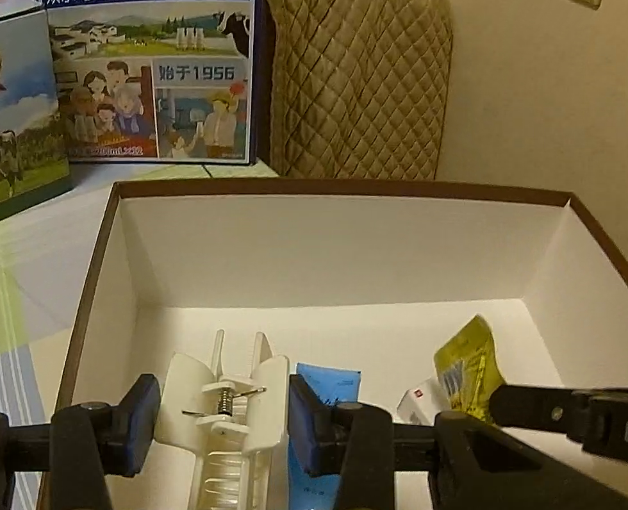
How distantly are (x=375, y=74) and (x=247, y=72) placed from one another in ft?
1.033

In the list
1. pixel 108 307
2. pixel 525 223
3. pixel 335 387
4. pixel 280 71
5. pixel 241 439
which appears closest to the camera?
pixel 241 439

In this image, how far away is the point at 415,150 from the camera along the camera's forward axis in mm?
850

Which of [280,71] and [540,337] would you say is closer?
[540,337]

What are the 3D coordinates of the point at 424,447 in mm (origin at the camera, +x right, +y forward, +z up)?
(25, 96, -41)

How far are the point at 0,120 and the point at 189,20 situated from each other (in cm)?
20.0

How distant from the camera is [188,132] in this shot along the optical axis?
0.485m

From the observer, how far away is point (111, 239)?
256mm

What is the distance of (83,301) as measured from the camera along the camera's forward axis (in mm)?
209

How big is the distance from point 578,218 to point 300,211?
8.69 inches

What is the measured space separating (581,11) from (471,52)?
234 millimetres

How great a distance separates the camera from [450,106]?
85.6cm

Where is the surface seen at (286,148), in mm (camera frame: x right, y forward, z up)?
(-35, 651, 147)

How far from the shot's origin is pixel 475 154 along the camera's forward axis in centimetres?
85.1

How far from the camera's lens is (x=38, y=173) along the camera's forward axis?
1.344ft

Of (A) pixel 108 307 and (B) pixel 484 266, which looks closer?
(A) pixel 108 307

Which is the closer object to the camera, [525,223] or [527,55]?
[525,223]

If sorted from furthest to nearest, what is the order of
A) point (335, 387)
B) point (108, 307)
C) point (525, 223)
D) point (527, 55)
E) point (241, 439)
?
point (527, 55) → point (525, 223) → point (335, 387) → point (108, 307) → point (241, 439)

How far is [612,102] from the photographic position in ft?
1.972

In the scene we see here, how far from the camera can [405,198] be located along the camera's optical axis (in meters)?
0.319

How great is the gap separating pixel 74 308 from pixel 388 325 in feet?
0.817

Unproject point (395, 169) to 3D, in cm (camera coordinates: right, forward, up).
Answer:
(14.7, 84.0, 15.1)

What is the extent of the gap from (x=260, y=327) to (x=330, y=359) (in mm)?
58
